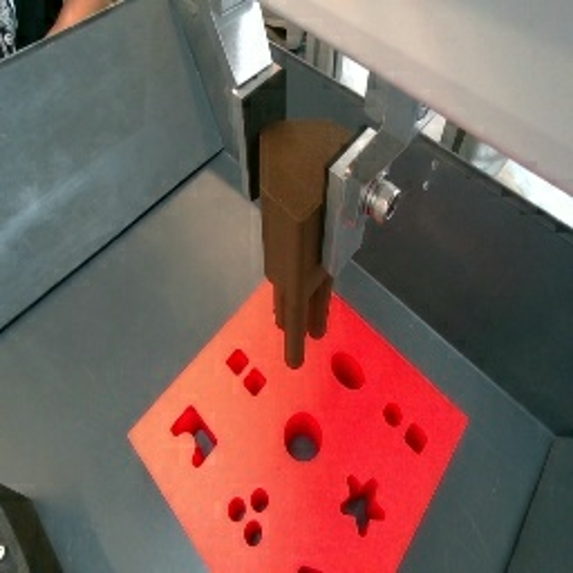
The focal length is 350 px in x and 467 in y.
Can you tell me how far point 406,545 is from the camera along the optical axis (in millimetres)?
282

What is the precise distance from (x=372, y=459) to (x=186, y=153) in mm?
436

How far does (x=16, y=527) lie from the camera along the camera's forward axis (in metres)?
0.292

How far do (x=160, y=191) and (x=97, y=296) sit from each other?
0.502 ft

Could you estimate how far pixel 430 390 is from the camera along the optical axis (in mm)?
342

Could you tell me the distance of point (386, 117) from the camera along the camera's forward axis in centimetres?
10.2

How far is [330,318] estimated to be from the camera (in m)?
0.379

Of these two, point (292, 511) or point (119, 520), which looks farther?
point (119, 520)

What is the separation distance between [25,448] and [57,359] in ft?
0.264

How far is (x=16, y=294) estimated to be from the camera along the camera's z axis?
441mm

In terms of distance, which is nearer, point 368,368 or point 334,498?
point 334,498

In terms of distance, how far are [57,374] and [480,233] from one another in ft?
1.564

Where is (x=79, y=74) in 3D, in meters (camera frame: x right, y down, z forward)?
(-0.275, -0.218, 0.475)

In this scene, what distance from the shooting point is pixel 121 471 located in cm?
36.0

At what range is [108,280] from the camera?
47.0 centimetres

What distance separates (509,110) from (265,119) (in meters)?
0.095

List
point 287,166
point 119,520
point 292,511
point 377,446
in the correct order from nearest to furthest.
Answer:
point 287,166, point 292,511, point 377,446, point 119,520

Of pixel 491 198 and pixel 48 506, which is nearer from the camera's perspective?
pixel 491 198

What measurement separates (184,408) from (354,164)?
0.921 ft

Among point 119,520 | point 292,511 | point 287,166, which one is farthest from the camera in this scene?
point 119,520

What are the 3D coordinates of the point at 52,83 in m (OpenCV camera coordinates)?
(-0.302, -0.202, 0.459)

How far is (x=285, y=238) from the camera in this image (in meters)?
0.126

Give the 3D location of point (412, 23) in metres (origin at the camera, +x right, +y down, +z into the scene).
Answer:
(0.026, -0.038, 0.067)
